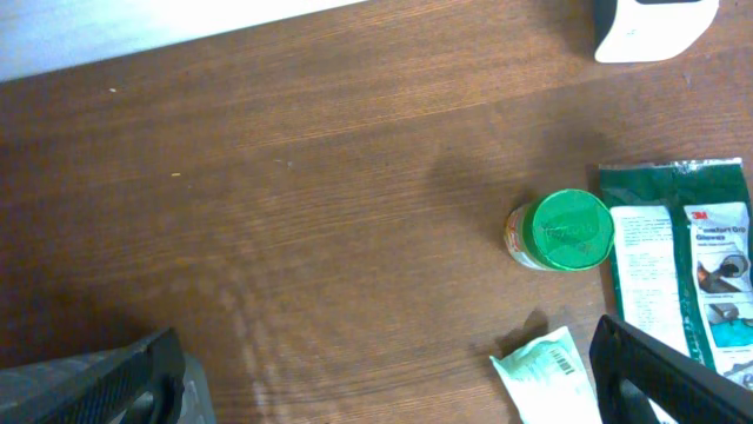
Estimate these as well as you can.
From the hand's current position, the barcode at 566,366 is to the right.
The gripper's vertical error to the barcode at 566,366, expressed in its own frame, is 20.0 centimetres down.
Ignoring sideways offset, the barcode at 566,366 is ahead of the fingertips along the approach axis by 17.3 centimetres.
